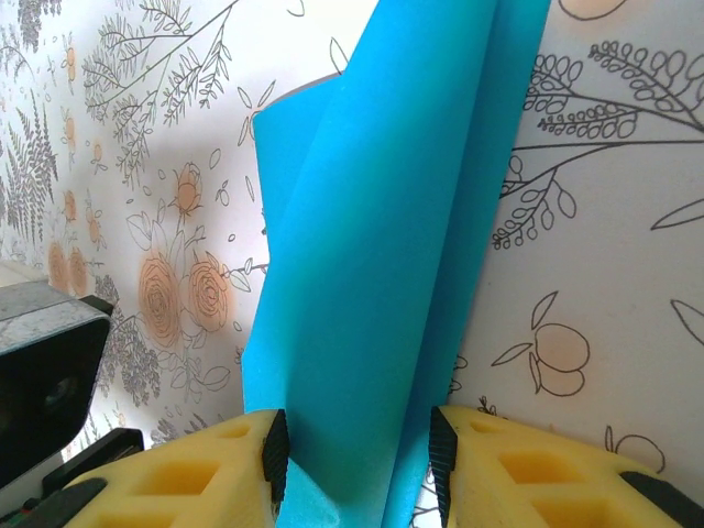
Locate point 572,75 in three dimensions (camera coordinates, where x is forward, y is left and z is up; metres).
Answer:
(0.071, -0.036, 0.031)

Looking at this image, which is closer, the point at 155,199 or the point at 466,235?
the point at 466,235

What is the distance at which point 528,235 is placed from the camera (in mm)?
79

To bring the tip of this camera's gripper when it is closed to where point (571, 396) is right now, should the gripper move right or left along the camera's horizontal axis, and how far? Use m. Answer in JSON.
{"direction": "right", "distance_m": 0.038}

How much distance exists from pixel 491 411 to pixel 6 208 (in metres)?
0.436

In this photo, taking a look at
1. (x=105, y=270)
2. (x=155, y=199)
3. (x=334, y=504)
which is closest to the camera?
(x=334, y=504)

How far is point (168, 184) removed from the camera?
167 mm

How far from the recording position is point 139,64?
174mm

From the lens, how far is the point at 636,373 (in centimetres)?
6.9

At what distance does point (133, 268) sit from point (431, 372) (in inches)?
6.36

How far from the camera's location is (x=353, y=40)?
10.0 centimetres

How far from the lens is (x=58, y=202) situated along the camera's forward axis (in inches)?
10.39

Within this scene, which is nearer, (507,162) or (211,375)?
(507,162)

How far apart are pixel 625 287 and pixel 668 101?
29mm

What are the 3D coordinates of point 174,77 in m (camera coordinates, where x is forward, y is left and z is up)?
(0.156, 0.066, 0.068)

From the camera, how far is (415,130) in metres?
0.078

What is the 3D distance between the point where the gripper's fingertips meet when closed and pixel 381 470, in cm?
1.1

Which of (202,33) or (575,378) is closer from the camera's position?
(575,378)

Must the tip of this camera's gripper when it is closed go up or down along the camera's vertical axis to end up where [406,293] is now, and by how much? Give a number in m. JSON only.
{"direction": "up", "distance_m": 0.030}

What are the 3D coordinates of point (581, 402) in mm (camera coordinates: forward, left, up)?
(76, -40, -25)

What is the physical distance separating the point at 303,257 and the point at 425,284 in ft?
0.084

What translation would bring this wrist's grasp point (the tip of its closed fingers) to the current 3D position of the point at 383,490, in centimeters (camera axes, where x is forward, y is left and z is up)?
(0.3, -0.5, -1.6)

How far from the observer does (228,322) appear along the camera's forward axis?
0.149 metres

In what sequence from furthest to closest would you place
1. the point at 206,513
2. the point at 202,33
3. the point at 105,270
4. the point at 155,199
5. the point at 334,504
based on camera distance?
the point at 105,270 > the point at 155,199 > the point at 202,33 > the point at 334,504 > the point at 206,513

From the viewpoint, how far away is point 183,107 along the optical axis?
0.154 metres

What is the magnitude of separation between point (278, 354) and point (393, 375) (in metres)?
0.026

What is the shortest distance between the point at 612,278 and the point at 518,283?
1.6 centimetres
